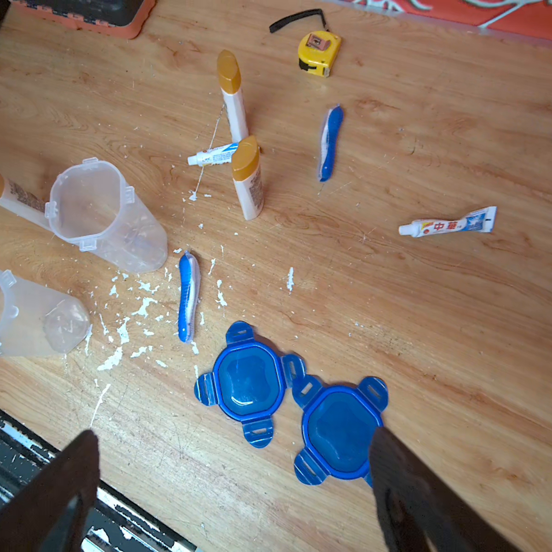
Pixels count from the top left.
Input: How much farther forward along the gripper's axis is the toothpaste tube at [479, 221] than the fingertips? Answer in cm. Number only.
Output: 28.4
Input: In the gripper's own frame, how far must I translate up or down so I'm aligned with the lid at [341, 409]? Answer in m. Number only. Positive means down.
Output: 0.191
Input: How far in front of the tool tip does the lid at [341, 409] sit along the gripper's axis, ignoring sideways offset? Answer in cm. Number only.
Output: 17.7
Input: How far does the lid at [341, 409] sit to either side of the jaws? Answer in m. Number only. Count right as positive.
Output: 0.114
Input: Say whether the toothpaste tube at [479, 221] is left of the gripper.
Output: No
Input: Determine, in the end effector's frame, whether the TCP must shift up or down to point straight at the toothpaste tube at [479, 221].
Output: down
